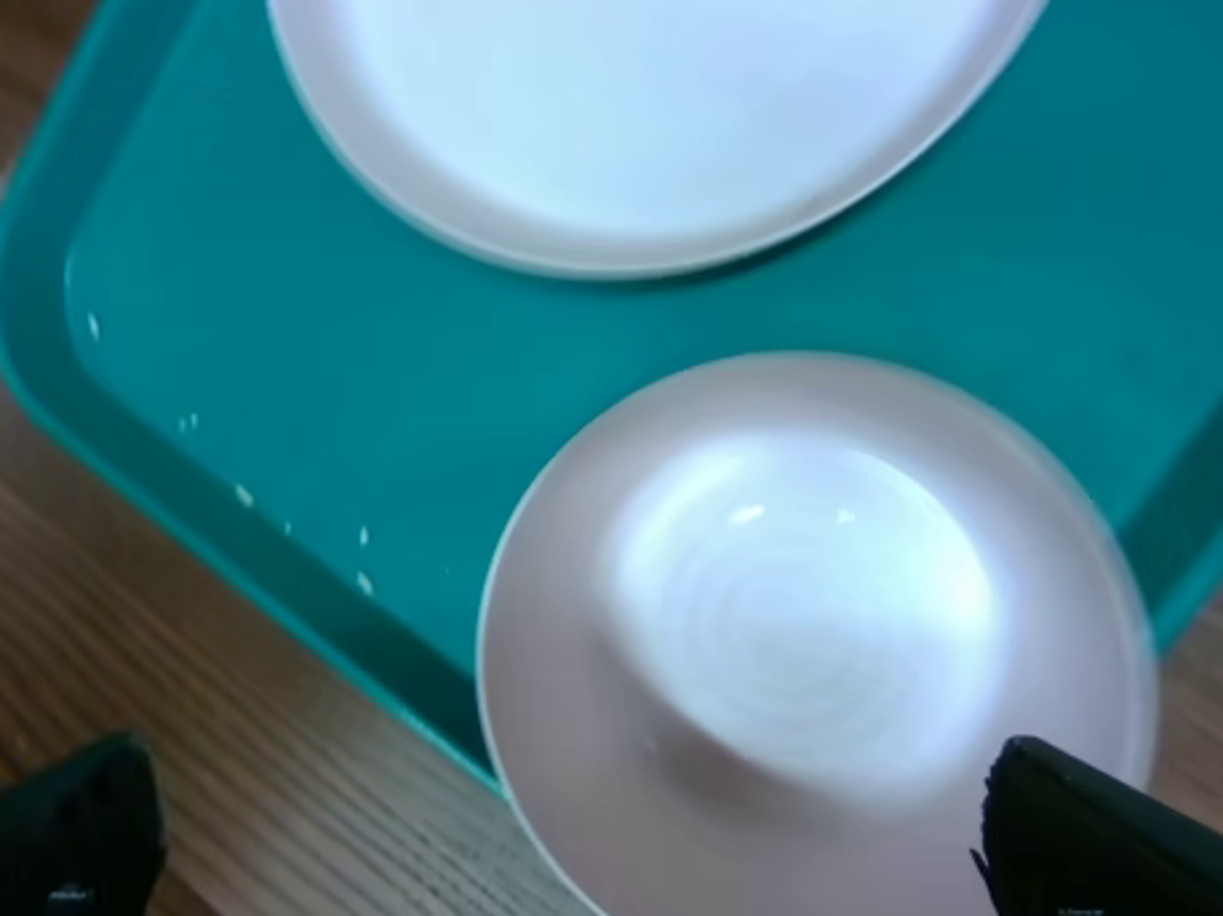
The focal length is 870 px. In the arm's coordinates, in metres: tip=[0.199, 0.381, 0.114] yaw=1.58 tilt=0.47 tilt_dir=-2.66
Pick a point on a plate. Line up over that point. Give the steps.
Plate: at (810, 599)
Where the gripper would land: (680, 603)
Error right in the image ~ 0.030 m
Error up in the image ~ 0.002 m
Image right, in the arm's axes = (cos(yaw), sin(yaw)) = (cos(1.58), sin(1.58)) = (-0.009, 1.000)
Image up, in the arm's axes = (-sin(yaw), cos(yaw)) = (-1.000, -0.009)
Move = error right * image right + error up * image up = 0.030 * (-0.009, 1.000) + 0.002 * (-1.000, -0.009) = (-0.002, 0.030) m
Goal = tip + move = (0.199, 0.381) + (-0.002, 0.030) = (0.197, 0.411) m
Length of the move = sqrt((-0.002)**2 + 0.030**2) = 0.030 m
Lined up before the move (within 0.02 m)? 0.030 >= 0.02, so no
